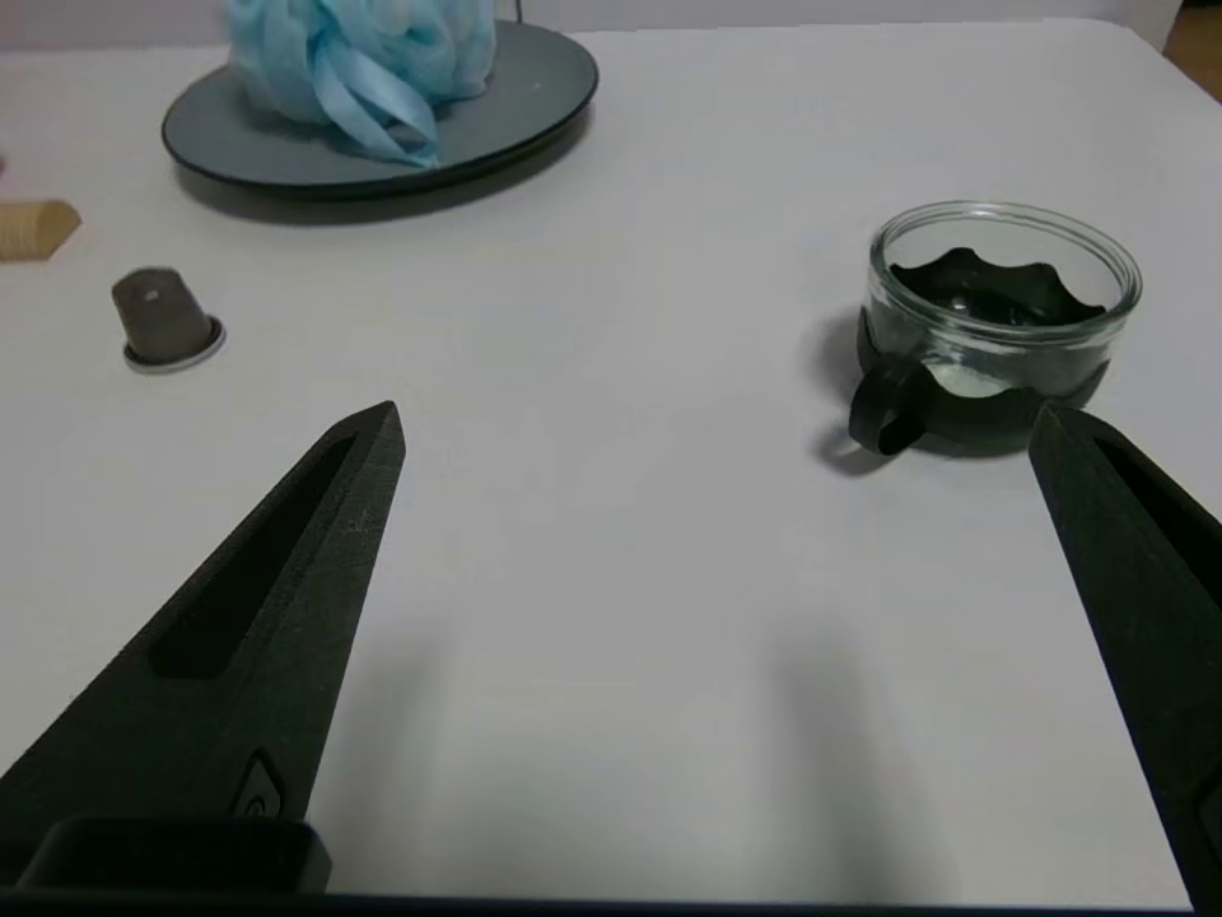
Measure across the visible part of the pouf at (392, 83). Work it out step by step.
Actual span ~ 12.7 cm
Edges: (243, 83), (486, 83)
Span in pixels = 486 - 243 = 243 px
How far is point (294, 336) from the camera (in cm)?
32.2
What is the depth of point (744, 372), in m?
0.296
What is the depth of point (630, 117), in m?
0.477
